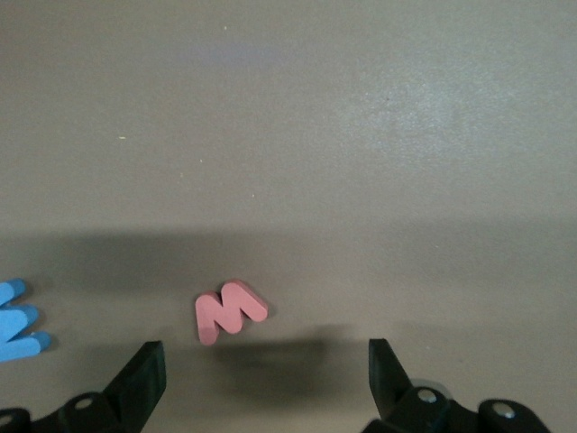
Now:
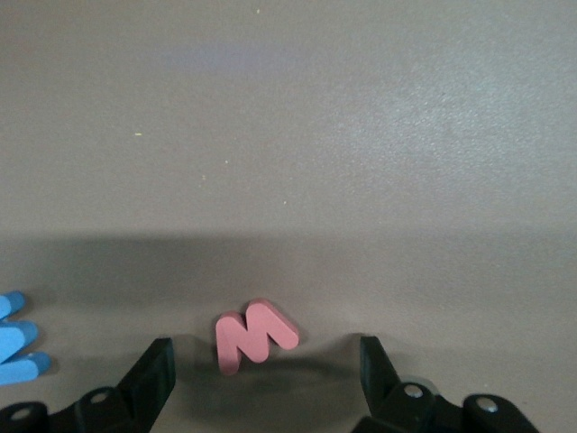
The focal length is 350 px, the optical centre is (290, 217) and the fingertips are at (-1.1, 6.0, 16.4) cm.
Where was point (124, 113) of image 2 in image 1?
[110, 118]
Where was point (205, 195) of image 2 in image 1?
[183, 190]
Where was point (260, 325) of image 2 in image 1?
[234, 302]
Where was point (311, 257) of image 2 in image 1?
[277, 242]
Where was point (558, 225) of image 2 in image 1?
[486, 210]
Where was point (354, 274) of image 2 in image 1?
[314, 256]
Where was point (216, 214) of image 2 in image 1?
[193, 206]
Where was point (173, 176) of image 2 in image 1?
[154, 174]
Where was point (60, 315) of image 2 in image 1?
[58, 298]
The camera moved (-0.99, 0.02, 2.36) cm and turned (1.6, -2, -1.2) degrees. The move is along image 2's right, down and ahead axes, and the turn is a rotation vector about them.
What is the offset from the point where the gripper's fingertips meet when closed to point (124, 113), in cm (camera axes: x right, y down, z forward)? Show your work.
Match in image 1: (110, 118)
Lens distortion: small
Without the rotation = (110, 118) rotated by (-1.6, 2, 1.2) degrees = (128, 127)
Parallax in y = 127 - 113 = 14 px
Pixels from centre = 127 - 217 = -90 px
Depth = (focal length * move down - pixels from centre * move ahead) / parallax = (350 * 0.02 - (-90) * 2.36) / 14 = (7 - (-212.4)) / 14 = 219.4 / 14 = 15.7 cm
Right of the camera = (x - centre x) * depth / focal length = (124 - 290) * 15.7 / 350 = -7.4 cm
Down from the camera = (y - centre y) * depth / focal length = (113 - 217) * 15.7 / 350 = -4.7 cm
From the fingertips = (right, down, depth) - fingertips = (-7.4, -4.7, 15.7) - (-1.1, 6.0, 16.4) = (-6.3, -10.7, -0.7) cm
If I closed now, would that point be between the fingertips? no
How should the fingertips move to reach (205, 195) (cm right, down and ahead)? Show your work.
Match in image 1: (183, 190)
Lens distortion: small
Without the rotation = (183, 190) rotated by (-1.6, 2, 1.2) degrees = (197, 198)
Parallax in x = 197 - 205 = -8 px, too small to triangulate
Depth by eye: about 15.1 cm
Right of the camera = (x - centre x) * depth / focal length = (205 - 290) * 15.1 / 350 = -3.7 cm
Down from the camera = (y - centre y) * depth / focal length = (195 - 217) * 15.1 / 350 = -0.9 cm
From the fingertips = (right, down, depth) - fingertips = (-3.7, -0.9, 15.1) - (-1.1, 6.0, 16.4) = (-2.6, -6.9, -1.3) cm
If I closed now, would that point be between the fingertips? no
